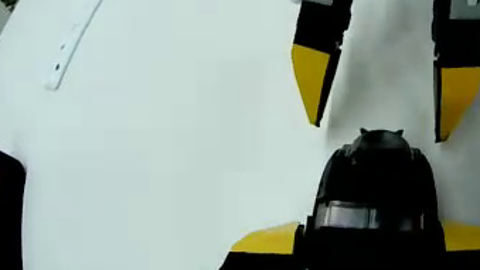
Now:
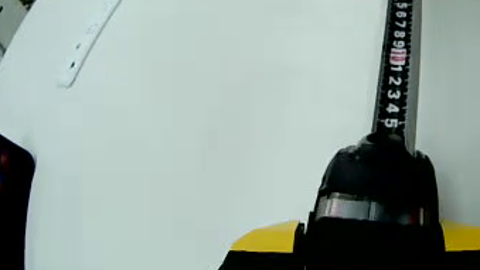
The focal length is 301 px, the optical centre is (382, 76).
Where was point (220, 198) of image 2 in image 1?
[212, 201]
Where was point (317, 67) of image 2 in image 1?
hidden
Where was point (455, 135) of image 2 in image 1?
hidden
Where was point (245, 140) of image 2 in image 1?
[234, 141]
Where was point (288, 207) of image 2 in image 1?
[281, 207]
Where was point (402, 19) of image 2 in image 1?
moved
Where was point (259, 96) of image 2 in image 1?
[246, 95]
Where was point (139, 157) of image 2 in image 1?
[128, 162]
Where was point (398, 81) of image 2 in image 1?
moved
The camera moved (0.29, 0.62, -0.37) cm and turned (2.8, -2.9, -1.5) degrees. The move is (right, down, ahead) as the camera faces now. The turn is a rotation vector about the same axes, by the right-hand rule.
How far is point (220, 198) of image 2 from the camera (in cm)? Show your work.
Same point in image 1: (212, 201)
Lens distortion: too large to triangulate
Estimated depth ≈ 17.4 cm
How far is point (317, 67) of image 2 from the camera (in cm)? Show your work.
Same point in image 1: hidden, so can't triangulate
Estimated depth ≈ 22.5 cm
